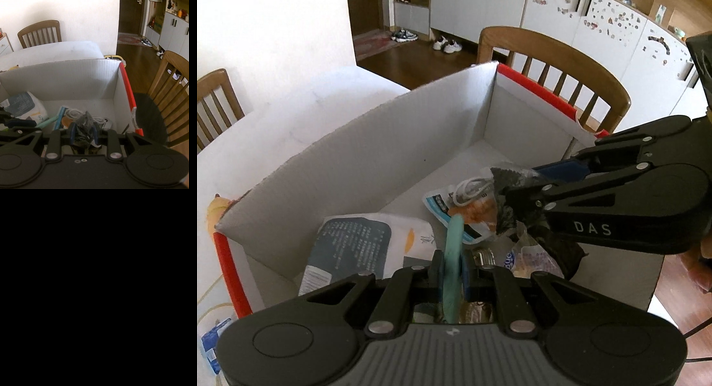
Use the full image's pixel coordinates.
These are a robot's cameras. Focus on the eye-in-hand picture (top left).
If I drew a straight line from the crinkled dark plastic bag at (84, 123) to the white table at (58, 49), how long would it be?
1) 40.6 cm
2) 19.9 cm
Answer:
1) 40.6 cm
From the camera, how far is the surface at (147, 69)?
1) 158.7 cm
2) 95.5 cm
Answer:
1) 158.7 cm
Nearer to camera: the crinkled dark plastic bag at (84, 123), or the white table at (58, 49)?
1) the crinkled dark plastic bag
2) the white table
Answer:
1) the crinkled dark plastic bag
